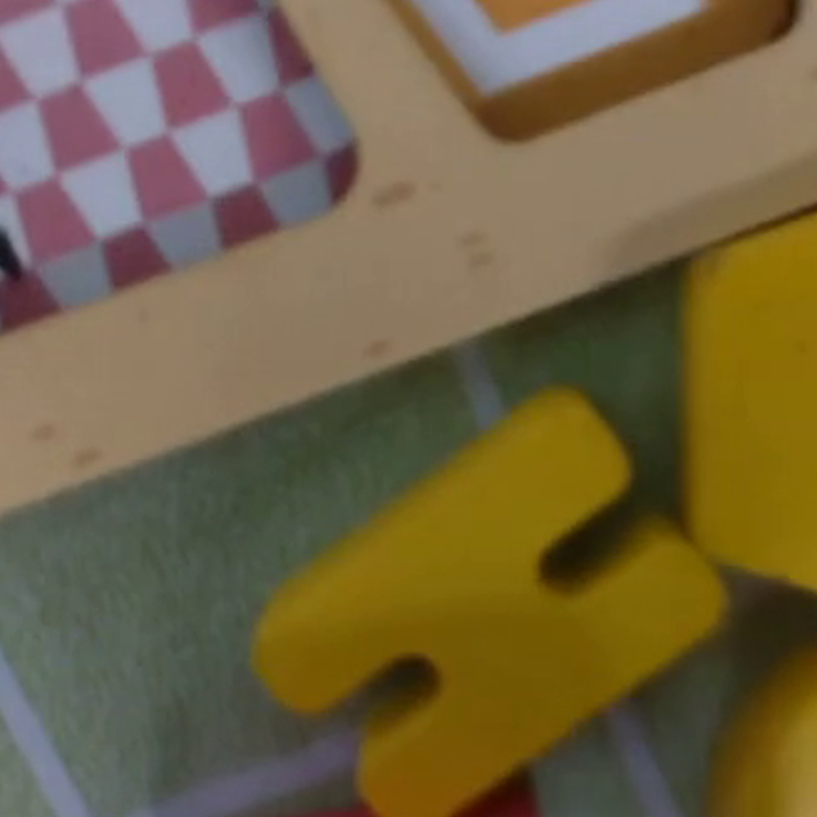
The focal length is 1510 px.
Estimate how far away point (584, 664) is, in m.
0.121
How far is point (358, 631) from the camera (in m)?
0.120
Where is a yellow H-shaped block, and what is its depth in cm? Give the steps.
Position in the image: (448, 584)
Edge pixels: (398, 504), (568, 731)
Span in pixels = sqrt((568 - 398)^2 + (731 - 504)^2) = 284 px
Real span ≈ 2.3 cm
Distance = focal length * real span / span in pixels = 1510 * 2.3 / 284 = 12.2 cm
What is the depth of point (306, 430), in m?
0.128
